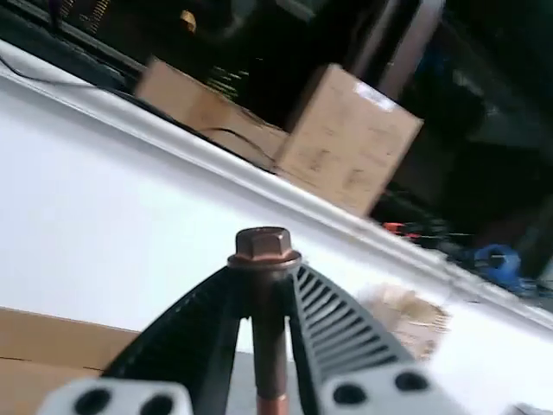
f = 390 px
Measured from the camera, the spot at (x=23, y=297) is 43.8 cm away.
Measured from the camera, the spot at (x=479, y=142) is 94.0 cm away.
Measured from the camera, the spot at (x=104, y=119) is 41.0 cm away.
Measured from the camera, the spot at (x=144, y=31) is 54.4 cm away.
